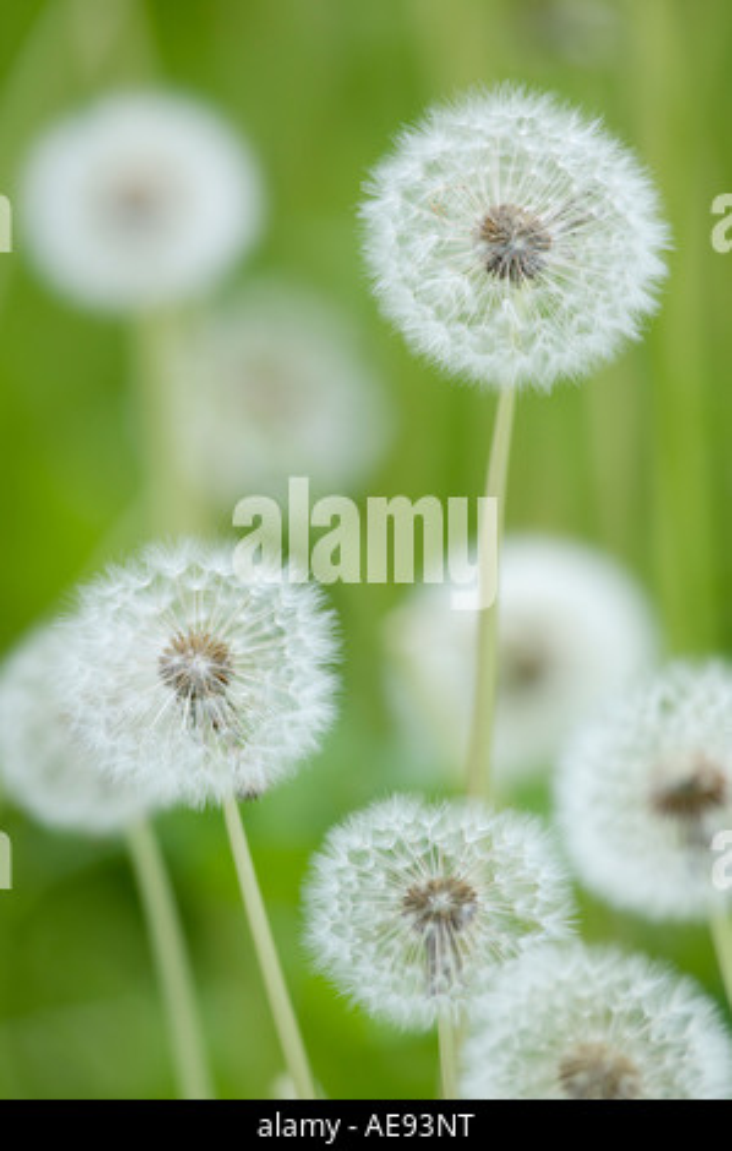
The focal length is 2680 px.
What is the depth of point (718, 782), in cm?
42.6
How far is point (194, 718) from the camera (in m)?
0.39
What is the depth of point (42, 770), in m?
0.46
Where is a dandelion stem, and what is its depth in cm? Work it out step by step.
Position in the image: (488, 613)
Edges: (473, 794), (507, 388)
Span in the image = √((507 - 473)² + (794 - 388)²) = 407 px
Actual span ≈ 6.1 cm
Distance from the camera = focal length × actual span / span in the image = 2680 × 6.1 / 407 = 40.2 cm
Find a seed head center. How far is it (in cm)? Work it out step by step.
Position in the image: (512, 243)
Edges: (498, 204), (525, 280)
Span in the image = √((525 - 498)² + (280 - 204)²) = 81 px
Actual span ≈ 1.2 cm
Distance from the camera = focal length × actual span / span in the image = 2680 × 1.2 / 81 = 39.7 cm
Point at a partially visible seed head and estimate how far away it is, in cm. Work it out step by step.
Position in the image: (429, 904)
Edges: (309, 941), (556, 863)
Span in the image = √((556 - 309)² + (941 - 863)²) = 259 px
Actual span ≈ 3.7 cm
Distance from the camera = focal length × actual span / span in the image = 2680 × 3.7 / 259 = 38.3 cm
